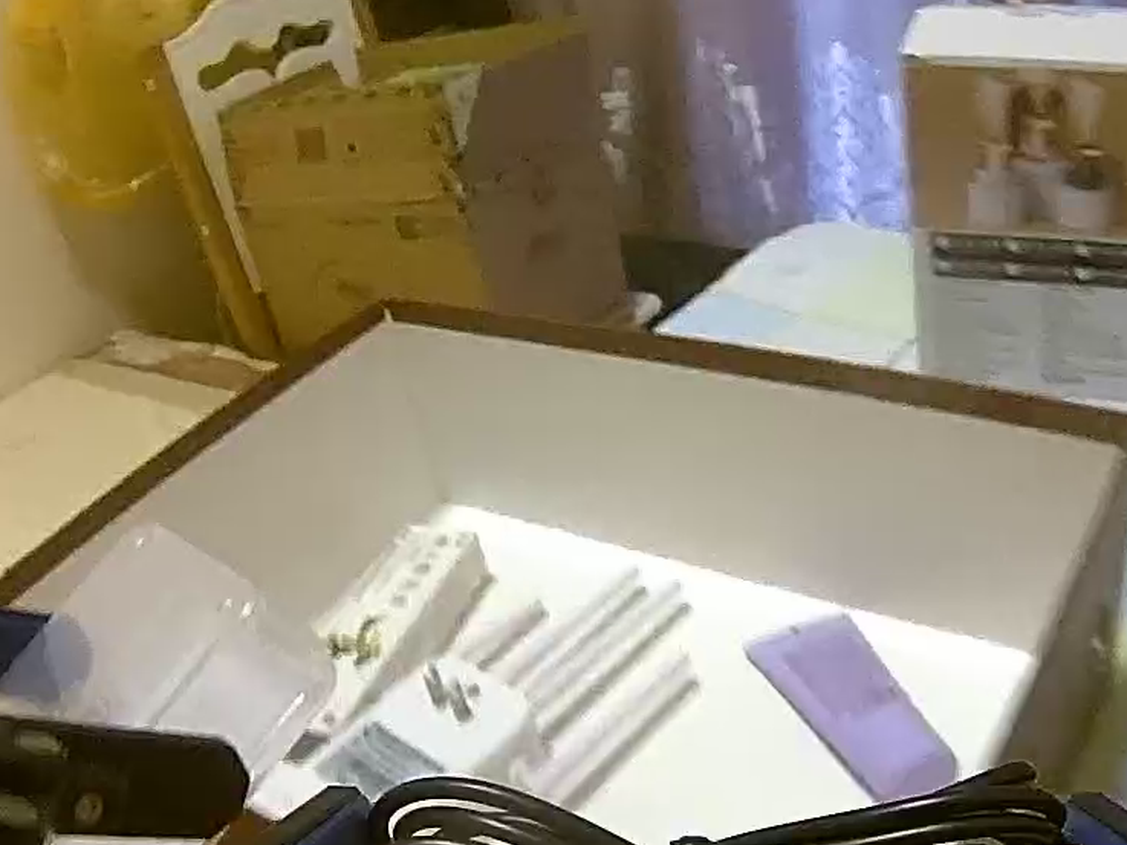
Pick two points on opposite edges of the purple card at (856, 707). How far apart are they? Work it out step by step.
Actual size ≈ 3.4 cm
Edge pixels: (821, 738), (892, 676)
Size in pixels = √((892 − 821)² + (738 − 676)²) = 94 px
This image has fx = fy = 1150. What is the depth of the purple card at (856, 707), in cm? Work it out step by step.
Depth = focal length × actual size ÷ size in pixels = 1150 × 3.4 ÷ 94 = 41.6 cm
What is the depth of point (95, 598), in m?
0.21
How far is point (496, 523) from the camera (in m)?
0.55
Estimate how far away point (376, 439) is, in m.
0.52
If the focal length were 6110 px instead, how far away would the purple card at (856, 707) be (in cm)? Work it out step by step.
Depth = focal length × actual size ÷ size in pixels = 6110 × 3.4 ÷ 94 = 221.0 cm
